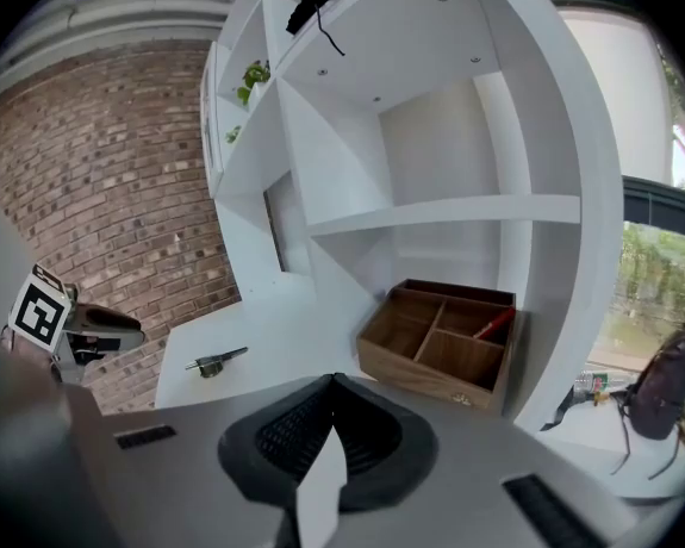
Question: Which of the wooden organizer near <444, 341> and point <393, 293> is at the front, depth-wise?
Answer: Between point <393, 293> and the wooden organizer near <444, 341>, the nearer to the camera turns out to be the wooden organizer near <444, 341>.

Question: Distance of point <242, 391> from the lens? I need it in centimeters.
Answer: Seen from the camera, point <242, 391> lies at a depth of 26.7 centimeters.

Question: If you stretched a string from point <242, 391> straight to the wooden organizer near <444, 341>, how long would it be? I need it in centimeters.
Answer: The segment joining point <242, 391> and the wooden organizer near <444, 341> has a length of 35.0 centimeters.

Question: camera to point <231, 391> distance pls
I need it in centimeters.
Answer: Point <231, 391> sits 26.7 centimeters from the camera.

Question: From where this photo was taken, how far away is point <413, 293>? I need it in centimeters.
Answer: In camera coordinates, point <413, 293> has a depth of 28.4 centimeters.

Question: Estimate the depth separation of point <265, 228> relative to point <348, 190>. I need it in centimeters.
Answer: Compared with point <348, 190>, point <265, 228> is farther from the lens by 57.0 centimeters.

